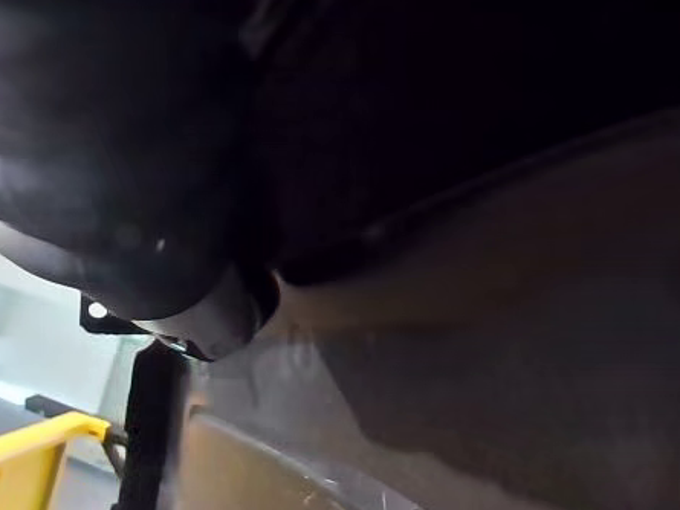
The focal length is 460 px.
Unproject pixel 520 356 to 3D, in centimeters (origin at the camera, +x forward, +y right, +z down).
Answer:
(8.2, 3.0, 1.7)

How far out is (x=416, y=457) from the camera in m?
0.073

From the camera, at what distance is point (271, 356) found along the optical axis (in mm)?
88

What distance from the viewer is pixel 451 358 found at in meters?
0.085

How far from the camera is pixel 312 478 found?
7.8cm

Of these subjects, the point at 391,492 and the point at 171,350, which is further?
the point at 171,350

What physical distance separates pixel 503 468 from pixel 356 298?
0.039 meters

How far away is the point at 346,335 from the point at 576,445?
39mm

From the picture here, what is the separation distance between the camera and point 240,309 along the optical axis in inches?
3.11

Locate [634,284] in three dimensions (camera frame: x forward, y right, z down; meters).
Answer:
(0.078, 0.045, 0.005)

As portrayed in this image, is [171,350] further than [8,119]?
Yes

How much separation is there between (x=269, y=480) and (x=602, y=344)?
0.061m

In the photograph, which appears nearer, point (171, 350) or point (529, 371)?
point (529, 371)

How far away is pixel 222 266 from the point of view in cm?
7.6

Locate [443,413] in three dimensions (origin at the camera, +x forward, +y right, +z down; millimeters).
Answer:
(81, 18, 28)

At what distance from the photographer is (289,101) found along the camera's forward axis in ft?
0.282

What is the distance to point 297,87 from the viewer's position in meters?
0.085

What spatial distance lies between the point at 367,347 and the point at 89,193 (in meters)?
0.055

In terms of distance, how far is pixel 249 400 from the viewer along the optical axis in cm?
9.0

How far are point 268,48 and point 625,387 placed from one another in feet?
0.258

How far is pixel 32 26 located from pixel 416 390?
0.269 ft
